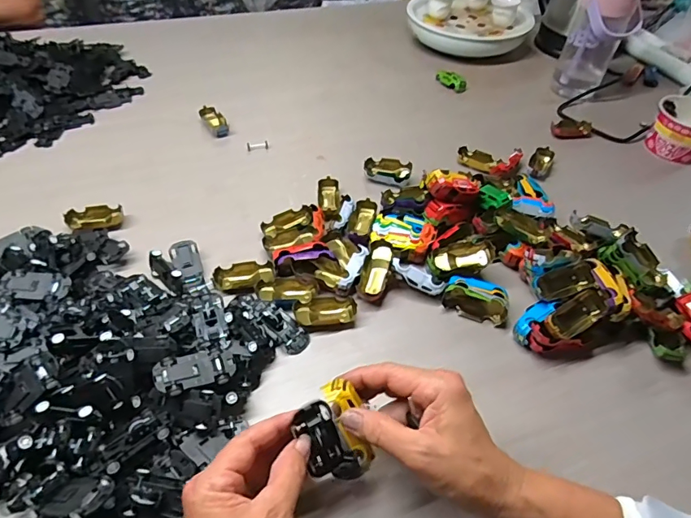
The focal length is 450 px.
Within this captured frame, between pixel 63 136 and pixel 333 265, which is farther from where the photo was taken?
pixel 63 136

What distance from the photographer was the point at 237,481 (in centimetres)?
28.5

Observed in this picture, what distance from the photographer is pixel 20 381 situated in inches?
14.60

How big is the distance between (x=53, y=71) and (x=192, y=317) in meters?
0.554

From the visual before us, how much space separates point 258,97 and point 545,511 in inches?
27.50

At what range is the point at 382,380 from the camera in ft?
1.066

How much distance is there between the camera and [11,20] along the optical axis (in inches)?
37.19

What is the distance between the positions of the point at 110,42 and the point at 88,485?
82.9 cm

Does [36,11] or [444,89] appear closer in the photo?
[444,89]

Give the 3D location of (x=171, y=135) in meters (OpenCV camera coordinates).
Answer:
(-0.261, -0.185, 0.680)

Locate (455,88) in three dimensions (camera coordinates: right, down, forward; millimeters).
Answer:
(195, -303, 805)

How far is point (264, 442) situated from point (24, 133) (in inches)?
24.39

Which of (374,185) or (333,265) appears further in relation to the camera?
(374,185)

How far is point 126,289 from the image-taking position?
455 mm

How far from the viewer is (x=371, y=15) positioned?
3.300ft

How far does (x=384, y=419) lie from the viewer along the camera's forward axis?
30.5 cm

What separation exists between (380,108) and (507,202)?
0.337 m

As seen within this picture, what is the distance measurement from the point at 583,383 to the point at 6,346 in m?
0.530

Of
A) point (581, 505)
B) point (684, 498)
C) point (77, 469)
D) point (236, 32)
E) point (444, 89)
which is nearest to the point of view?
point (581, 505)

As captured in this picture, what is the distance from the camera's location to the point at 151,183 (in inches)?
23.72

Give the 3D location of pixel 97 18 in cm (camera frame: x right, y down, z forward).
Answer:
(-103.8, -100.8, 189.7)

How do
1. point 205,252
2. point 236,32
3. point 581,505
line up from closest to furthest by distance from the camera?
point 581,505, point 205,252, point 236,32

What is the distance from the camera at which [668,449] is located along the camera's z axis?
41.6 centimetres
